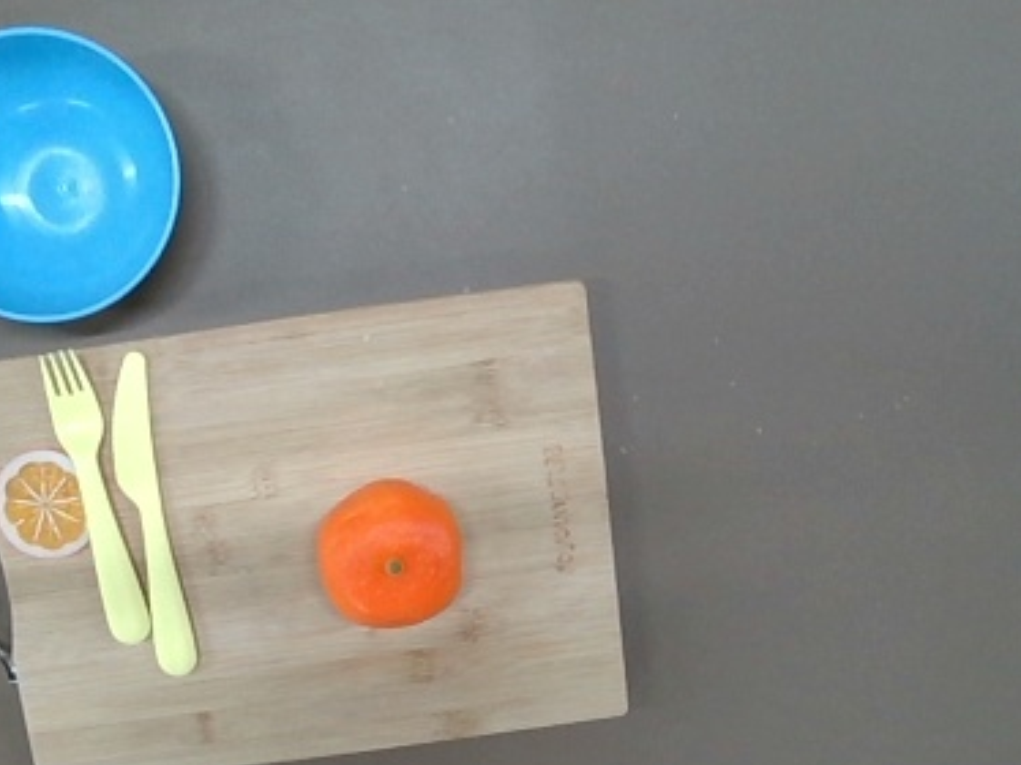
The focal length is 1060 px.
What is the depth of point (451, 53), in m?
0.54
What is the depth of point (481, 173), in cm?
54.5
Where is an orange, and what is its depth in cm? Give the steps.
Pixel: (391, 539)
Endpoints: (385, 479), (393, 626)
Size in the image = sqrt((393 - 385)**2 + (626 - 479)**2) = 147 px
Physical size ~ 7.3 cm
Distance from the camera = focal length * physical size / size in the image = 1060 * 7.3 / 147 = 52.6 cm
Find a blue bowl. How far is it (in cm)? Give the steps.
Pixel: (34, 157)
Endpoints: (36, 28), (36, 321)
Size in the image = 321 - 28 = 293 px
Physical size ~ 13.5 cm
Distance from the camera = focal length * physical size / size in the image = 1060 * 13.5 / 293 = 48.8 cm
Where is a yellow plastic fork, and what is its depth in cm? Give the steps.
Pixel: (75, 408)
Endpoints: (61, 353), (134, 644)
Size in the image = sqrt((134 - 61)**2 + (644 - 353)**2) = 300 px
Physical size ~ 15.7 cm
Distance from the camera = focal length * physical size / size in the image = 1060 * 15.7 / 300 = 55.5 cm
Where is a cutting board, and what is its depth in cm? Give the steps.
Pixel: (457, 394)
Endpoints: (6, 574), (607, 499)
Size in the image = sqrt((607 - 6)**2 + (574 - 499)**2) = 606 px
Physical size ~ 32.1 cm
Distance from the camera = focal length * physical size / size in the image = 1060 * 32.1 / 606 = 56.1 cm
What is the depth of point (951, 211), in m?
0.55
